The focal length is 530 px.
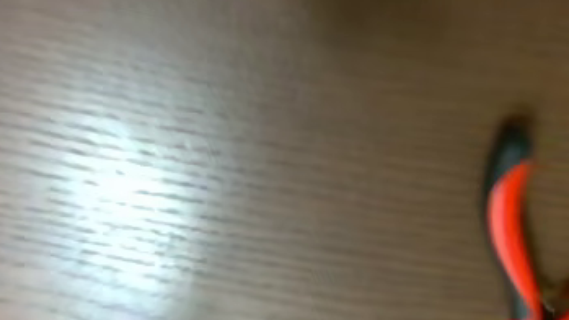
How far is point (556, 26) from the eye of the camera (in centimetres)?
16.3

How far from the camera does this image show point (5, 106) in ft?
0.606

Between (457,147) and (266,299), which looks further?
(266,299)

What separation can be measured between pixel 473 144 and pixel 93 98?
129 millimetres

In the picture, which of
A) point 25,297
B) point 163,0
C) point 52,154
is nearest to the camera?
point 163,0

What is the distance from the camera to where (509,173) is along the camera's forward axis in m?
0.173

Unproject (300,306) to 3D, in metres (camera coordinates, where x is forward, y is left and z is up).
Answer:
(0.210, -0.007, -0.059)

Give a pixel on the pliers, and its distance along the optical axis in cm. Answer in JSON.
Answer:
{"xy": [511, 232], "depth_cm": 18.1}

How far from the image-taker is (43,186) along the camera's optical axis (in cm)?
19.6

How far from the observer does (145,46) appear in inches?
6.84

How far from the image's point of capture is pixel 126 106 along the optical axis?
18.2 centimetres

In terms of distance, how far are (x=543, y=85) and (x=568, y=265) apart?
7.3 centimetres

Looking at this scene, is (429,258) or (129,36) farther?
(429,258)

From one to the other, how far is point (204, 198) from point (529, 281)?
123mm

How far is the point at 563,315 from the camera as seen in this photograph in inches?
7.83

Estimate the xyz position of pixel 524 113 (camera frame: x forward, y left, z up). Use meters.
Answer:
(0.174, -0.080, 0.015)

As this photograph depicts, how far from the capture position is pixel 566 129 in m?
0.176

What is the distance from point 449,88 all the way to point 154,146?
0.334 ft
